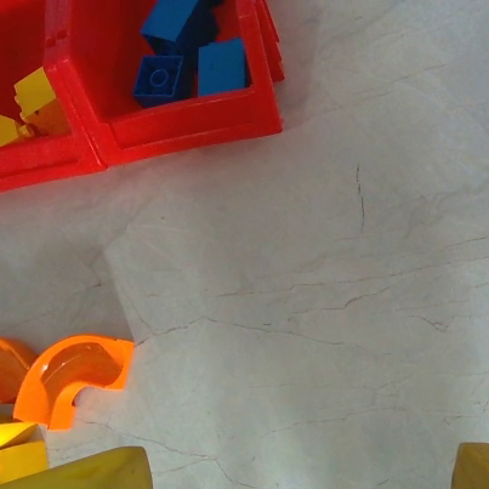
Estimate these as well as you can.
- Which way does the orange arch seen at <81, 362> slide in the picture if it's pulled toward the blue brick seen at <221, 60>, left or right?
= right
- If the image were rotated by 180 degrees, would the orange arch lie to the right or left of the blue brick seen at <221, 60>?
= right
